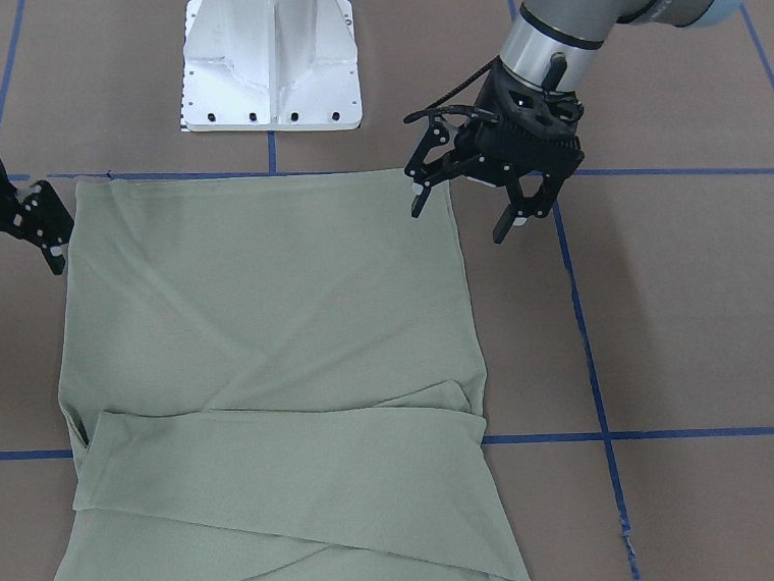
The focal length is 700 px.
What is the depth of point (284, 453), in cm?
82.0
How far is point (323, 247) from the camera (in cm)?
94.9
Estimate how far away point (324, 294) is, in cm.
91.5
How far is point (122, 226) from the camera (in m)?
0.948
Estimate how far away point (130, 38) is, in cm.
109.7
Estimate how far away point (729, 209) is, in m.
1.014
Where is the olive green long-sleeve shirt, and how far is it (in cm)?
(286, 497), 80.0 cm
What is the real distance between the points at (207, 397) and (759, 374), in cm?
70.2
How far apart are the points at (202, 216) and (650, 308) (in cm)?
61.4
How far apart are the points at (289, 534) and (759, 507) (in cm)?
55.2
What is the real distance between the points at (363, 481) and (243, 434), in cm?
14.9
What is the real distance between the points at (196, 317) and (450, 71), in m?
0.570
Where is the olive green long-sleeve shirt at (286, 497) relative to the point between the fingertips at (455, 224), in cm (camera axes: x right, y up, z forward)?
-18.0, -29.9, 6.6
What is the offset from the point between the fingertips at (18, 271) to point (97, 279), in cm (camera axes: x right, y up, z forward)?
2.2, 1.1, 18.4
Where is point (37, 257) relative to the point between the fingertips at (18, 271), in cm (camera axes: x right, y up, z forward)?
-6.2, 4.2, 19.8
